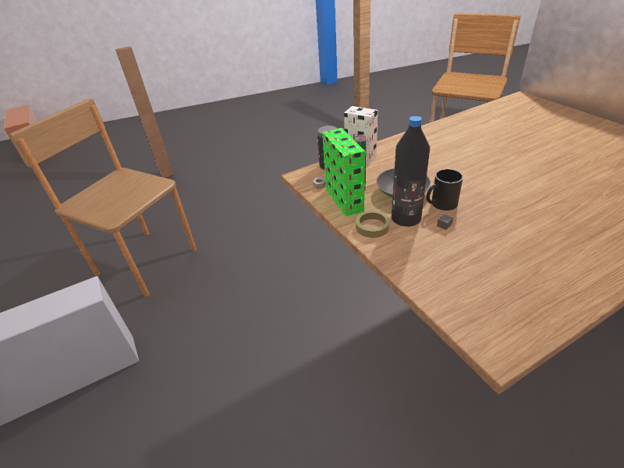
which of pixel (203,342) and pixel (84,232) does the camera see from farther away
A. pixel (84,232)
B. pixel (203,342)
A
From where this photo was taken, how far away is the block at (444,221)?
A. 5.4 feet
B. 3.7 feet
C. 7.8 feet
B
Compute the depth of the box at (361,125) in camera coordinates.
A. 21.5 feet
B. 12.8 feet
C. 4.5 feet
D. 7.6 feet
C
I need to know which of pixel (5,423) and pixel (333,173) is farther from the camera.
A. pixel (333,173)
B. pixel (5,423)
B
Depth order question: does pixel (410,221) come after pixel (522,88) going away from the camera?
A. No
B. Yes
A
Is the camera more than 1.6 feet away from the mug at (445,190)?
A. No
B. Yes
B
What's the depth to pixel (276,349)?
A. 5.9 feet
B. 12.2 feet
A
